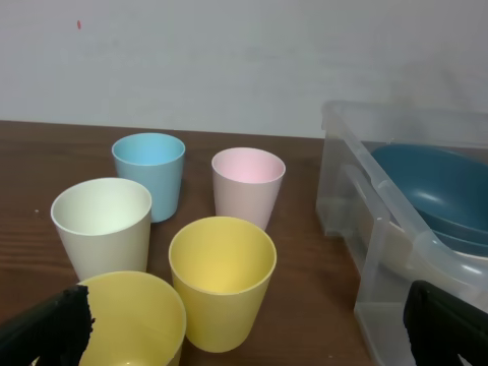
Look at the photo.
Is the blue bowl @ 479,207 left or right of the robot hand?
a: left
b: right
b
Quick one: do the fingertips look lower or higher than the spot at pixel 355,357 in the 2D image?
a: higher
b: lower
a
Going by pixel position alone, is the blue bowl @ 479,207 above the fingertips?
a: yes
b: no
a
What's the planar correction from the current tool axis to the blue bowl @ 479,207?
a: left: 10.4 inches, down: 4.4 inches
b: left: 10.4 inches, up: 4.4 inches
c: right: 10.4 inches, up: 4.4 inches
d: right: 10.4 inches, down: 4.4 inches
d
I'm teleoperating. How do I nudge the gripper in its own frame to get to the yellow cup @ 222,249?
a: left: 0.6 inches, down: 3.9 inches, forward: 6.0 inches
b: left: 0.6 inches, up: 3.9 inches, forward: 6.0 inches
a
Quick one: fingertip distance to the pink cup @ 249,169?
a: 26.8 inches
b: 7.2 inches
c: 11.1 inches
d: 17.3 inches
c
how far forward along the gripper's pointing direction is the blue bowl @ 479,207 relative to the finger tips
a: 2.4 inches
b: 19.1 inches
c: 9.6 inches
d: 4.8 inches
c
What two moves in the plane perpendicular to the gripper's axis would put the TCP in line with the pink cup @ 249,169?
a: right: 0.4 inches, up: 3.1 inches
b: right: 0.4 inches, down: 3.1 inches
b
